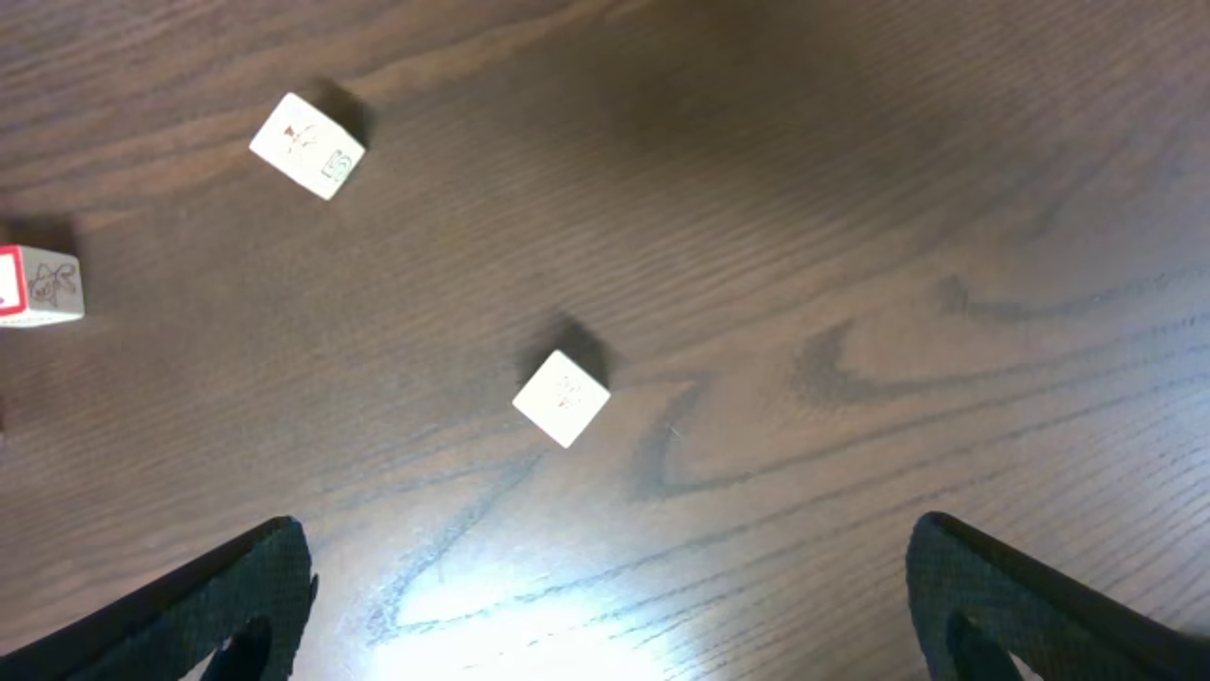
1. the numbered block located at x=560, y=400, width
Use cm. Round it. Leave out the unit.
3
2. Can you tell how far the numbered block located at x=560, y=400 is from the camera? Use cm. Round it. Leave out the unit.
26
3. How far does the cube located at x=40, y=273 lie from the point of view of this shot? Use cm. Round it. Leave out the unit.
27
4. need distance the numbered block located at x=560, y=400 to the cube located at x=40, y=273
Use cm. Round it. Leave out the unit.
24
